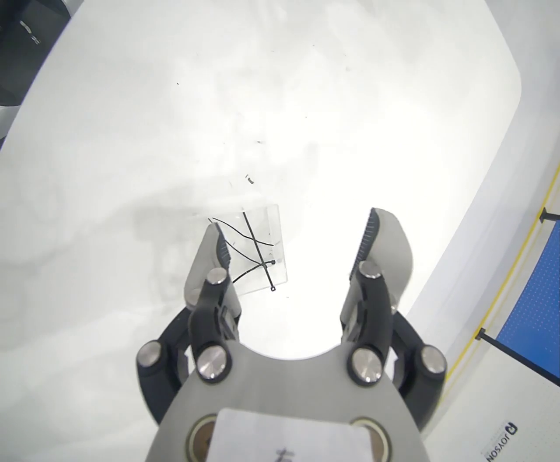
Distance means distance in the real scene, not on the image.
As the crow flies, the point at [480, 253] to the point at [280, 88] is 2.388 m.
The distance from the camera to the point at [176, 176] is 0.206 m.
The actual distance between the point at [283, 299] and the point at [176, 176] is close to 0.203 m.
Of the point at [111, 324] and the point at [480, 253], the one in front from the camera's view is the point at [111, 324].
